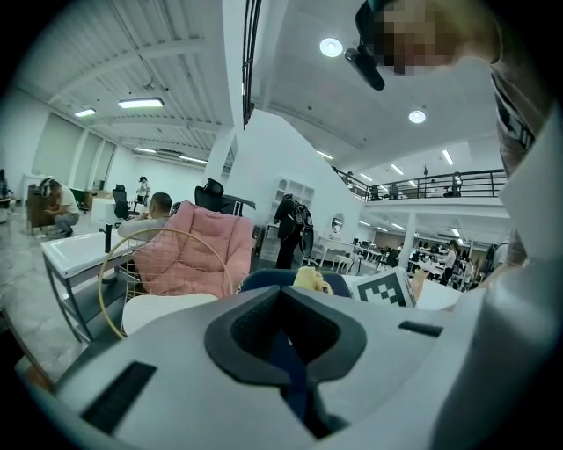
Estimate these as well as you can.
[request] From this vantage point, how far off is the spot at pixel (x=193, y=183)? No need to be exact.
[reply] ~179 inches
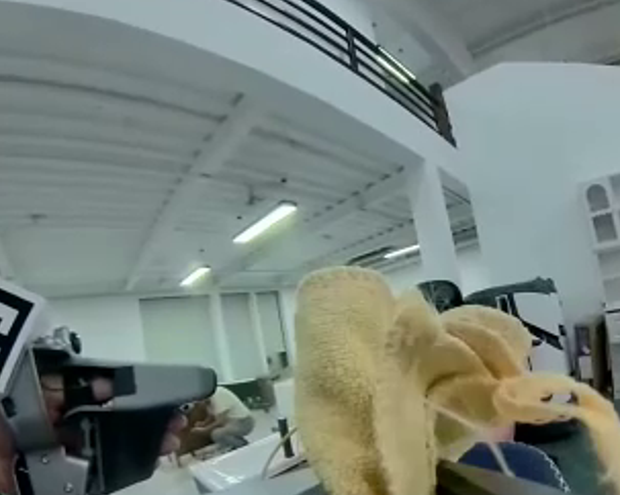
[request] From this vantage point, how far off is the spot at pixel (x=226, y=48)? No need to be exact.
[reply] ~59 inches
